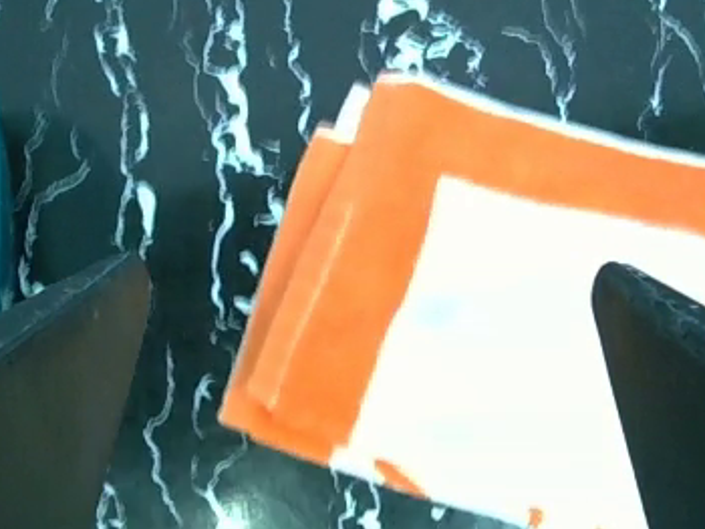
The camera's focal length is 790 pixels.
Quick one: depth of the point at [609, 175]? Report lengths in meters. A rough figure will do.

roughly 0.37 meters

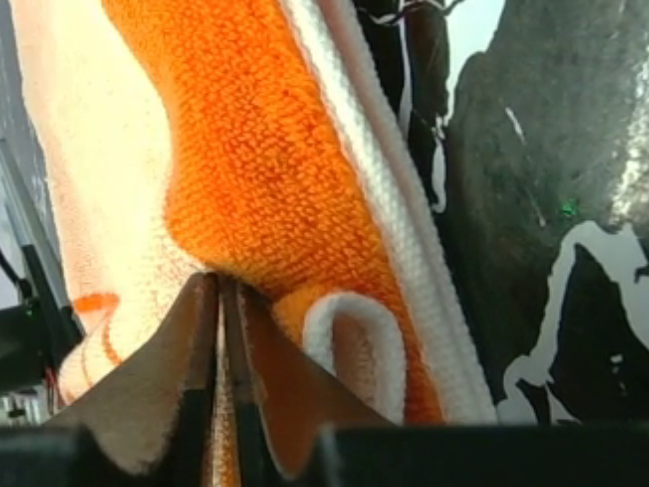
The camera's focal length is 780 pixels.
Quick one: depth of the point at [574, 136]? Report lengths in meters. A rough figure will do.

roughly 0.09 meters

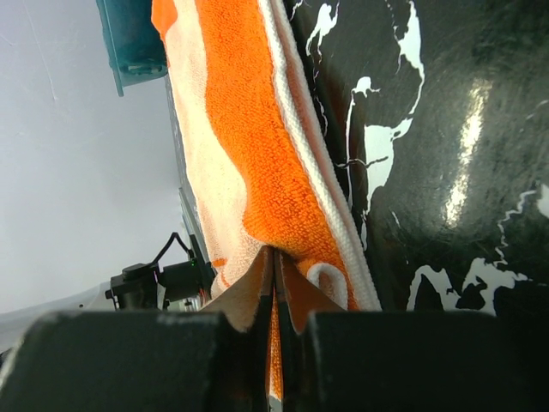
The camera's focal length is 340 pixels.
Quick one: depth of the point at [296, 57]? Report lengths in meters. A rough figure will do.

roughly 0.12 meters

